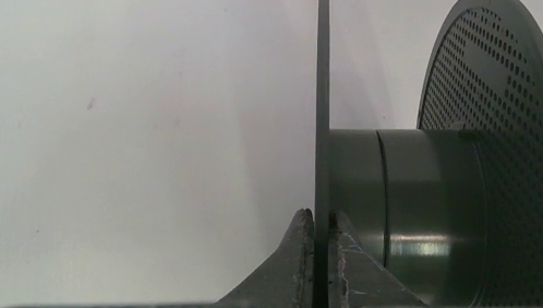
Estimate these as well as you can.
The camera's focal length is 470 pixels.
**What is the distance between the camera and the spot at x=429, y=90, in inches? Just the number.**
8.5

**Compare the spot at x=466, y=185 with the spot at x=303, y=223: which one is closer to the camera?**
spot at x=303, y=223

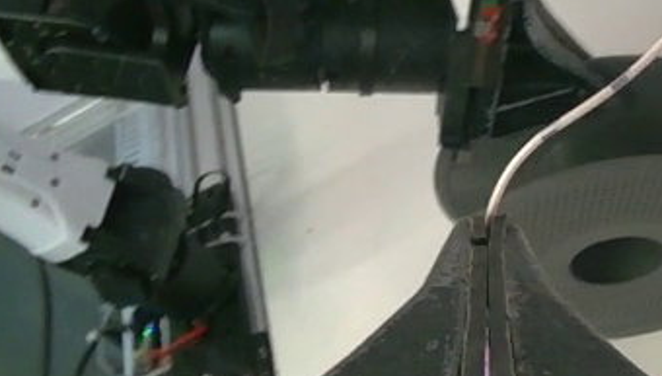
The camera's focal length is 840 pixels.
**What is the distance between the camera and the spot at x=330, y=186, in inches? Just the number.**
28.7

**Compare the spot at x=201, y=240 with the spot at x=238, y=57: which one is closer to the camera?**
spot at x=238, y=57

